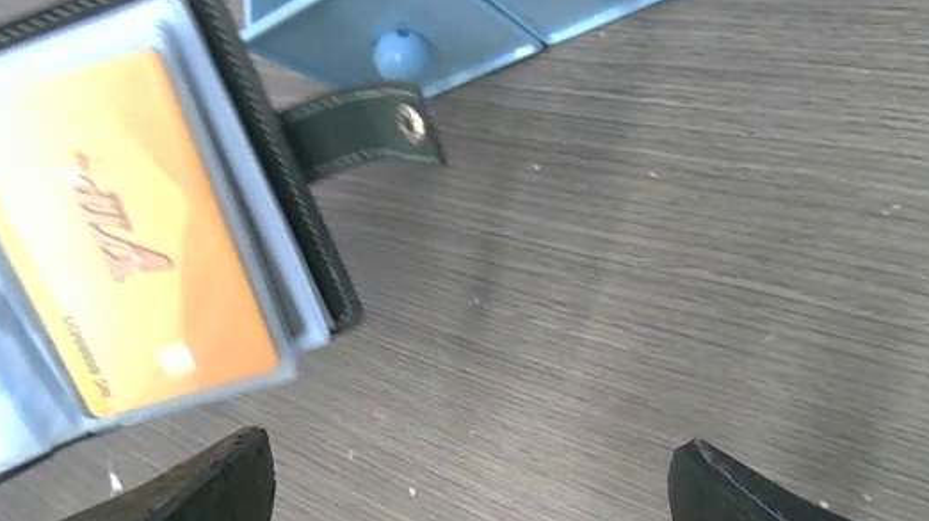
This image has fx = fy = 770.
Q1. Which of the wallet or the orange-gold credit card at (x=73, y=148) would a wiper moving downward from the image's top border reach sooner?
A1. the orange-gold credit card

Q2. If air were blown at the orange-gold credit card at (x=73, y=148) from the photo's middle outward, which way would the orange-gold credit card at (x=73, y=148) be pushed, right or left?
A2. left

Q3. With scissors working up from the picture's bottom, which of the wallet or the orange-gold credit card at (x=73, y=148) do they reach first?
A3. the wallet

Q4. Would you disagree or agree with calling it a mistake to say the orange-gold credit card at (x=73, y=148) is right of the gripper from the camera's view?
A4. agree

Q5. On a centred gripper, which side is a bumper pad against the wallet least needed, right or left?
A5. right

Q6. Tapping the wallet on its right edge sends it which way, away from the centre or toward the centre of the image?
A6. away from the centre

